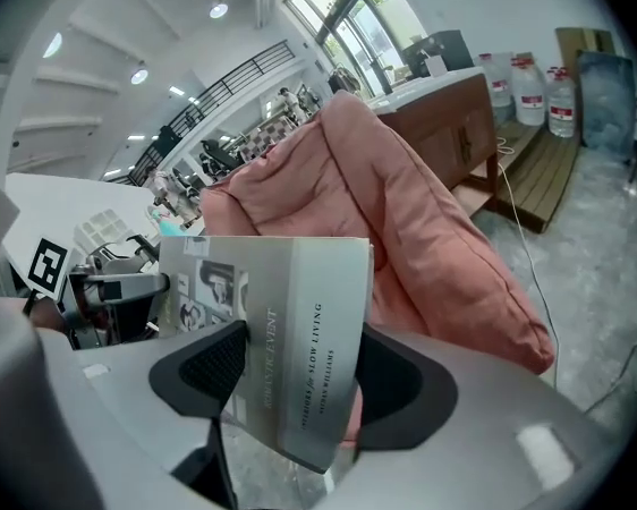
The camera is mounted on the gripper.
Tell me: the spot at (x=206, y=204) or the spot at (x=444, y=322), which is nearer the camera? Return JSON.
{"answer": "spot at (x=444, y=322)"}
Quick one: how much further out is the spot at (x=215, y=99) than the spot at (x=439, y=289), in centimeters? Return JSON.
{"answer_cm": 340.0}
what is distance between the spot at (x=439, y=289) and the spot at (x=444, y=322)
Answer in centimeters. Return JSON.
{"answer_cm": 5.3}
How far from the camera would you say the spot at (x=253, y=206) is, in centimeters? Return JSON.
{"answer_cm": 52.2}
Less than 570cm between the lens and the spot at (x=144, y=219)? Return JSON.
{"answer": true}
